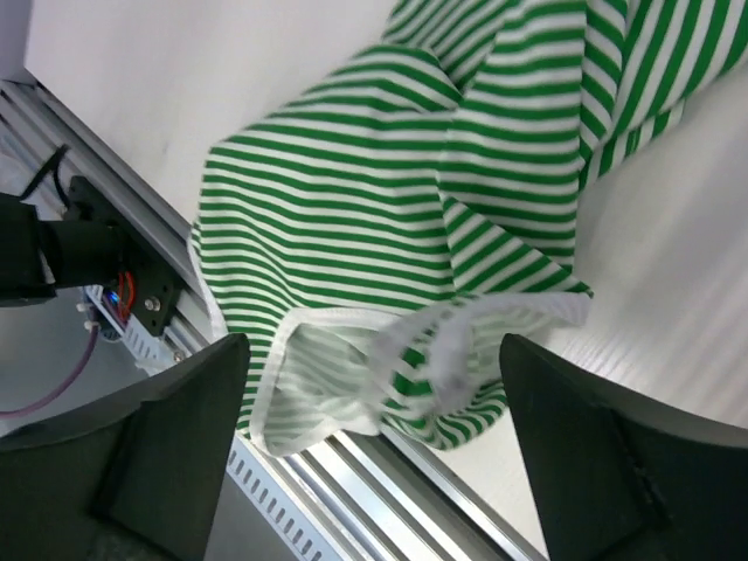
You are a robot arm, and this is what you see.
How far are you from the fabric at (378, 222)? Measure from the fingertips.
Approximately 116 mm.
